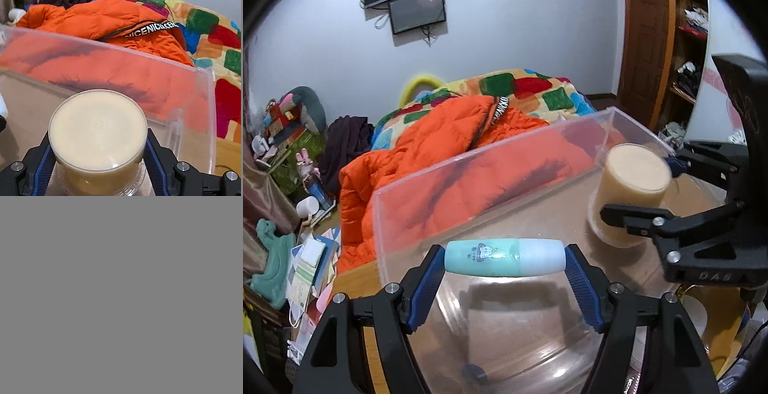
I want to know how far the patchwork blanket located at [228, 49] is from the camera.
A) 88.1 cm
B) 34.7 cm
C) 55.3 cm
C)
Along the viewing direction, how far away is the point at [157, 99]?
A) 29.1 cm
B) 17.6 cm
B)
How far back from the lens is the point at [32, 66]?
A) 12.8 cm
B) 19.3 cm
B)
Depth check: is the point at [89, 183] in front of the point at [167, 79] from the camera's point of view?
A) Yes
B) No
A)
